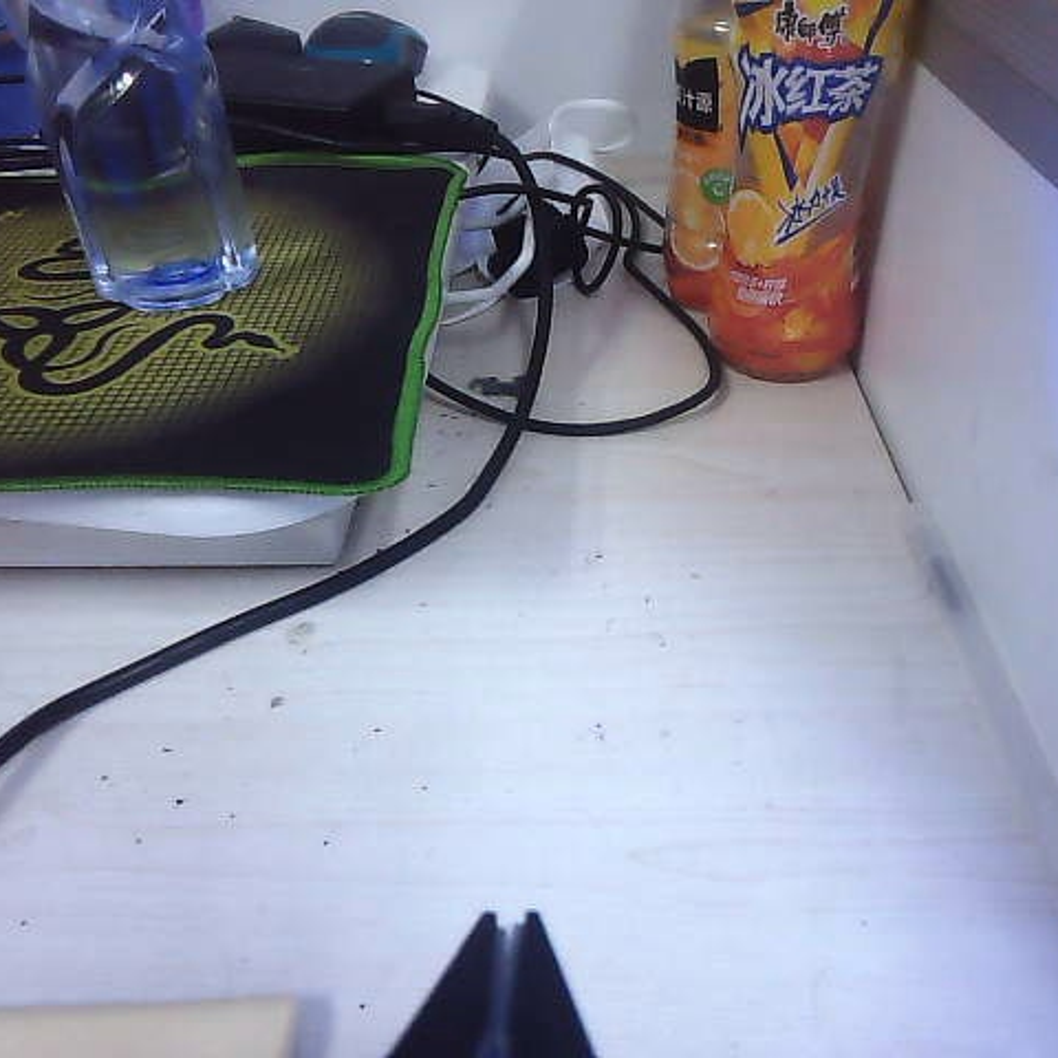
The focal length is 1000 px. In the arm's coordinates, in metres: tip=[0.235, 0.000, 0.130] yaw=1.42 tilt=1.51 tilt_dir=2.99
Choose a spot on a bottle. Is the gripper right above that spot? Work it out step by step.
Bottle: at (120, 67)
Where the gripper would land: below the image
Gap right in the image ≈ -0.142 m
Gap up in the image ≈ 0.270 m
Image right, in the arm's axes = (cos(yaw), sin(yaw)) = (cos(1.42), sin(1.42)) = (0.150, 0.989)
Image up, in the arm's axes = (-sin(yaw), cos(yaw)) = (-0.989, 0.150)
Move = gap right × image right + gap up × image up = -0.142 × (0.150, 0.989) + 0.270 × (-0.989, 0.150) = (-0.288, -0.100) m
Target = tip + move = (0.235, 0.000) + (-0.288, -0.100) = (-0.053, -0.100) m
Distance to move = √((-0.288)² + (-0.100)²) = 0.305 m
Lined up (within 0.02 m)? 0.305 ≥ 0.02, so no
